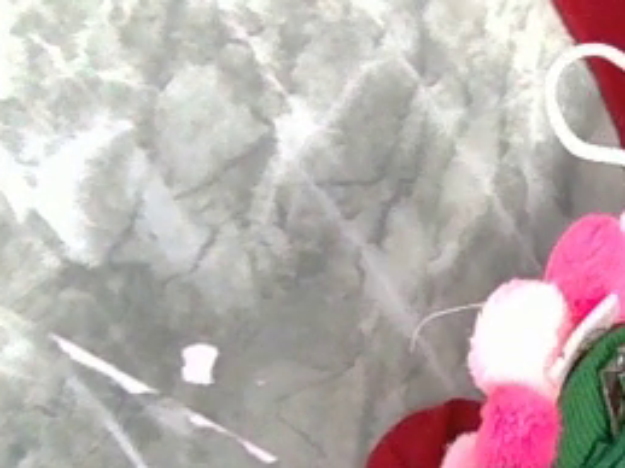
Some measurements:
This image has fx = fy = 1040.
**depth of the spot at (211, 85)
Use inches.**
The camera is 7.9 inches from the spot at (211, 85).

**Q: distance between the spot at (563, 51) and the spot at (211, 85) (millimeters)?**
Best guess: 70 millimeters.

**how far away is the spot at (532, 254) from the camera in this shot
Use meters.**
Roughly 0.207 meters from the viewpoint.

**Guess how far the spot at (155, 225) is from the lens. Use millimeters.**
It's about 195 millimeters away.

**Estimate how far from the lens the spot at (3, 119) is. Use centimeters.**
19.3 centimeters, roughly.

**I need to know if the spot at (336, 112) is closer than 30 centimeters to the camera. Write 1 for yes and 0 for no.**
1

